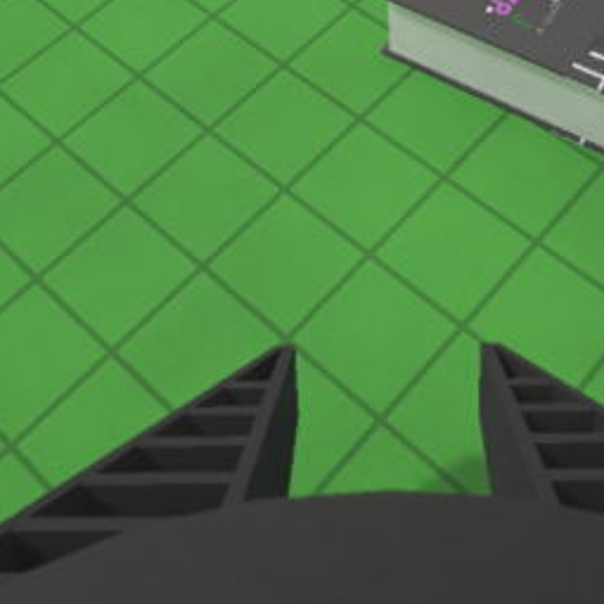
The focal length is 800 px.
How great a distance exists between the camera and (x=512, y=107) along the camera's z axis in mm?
189

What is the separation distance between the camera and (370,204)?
18.4cm

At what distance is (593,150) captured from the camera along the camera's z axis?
0.183 meters

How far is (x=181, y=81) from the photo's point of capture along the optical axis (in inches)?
8.09

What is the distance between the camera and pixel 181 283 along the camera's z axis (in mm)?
182

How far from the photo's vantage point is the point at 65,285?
0.608 ft

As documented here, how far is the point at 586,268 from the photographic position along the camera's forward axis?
0.171m
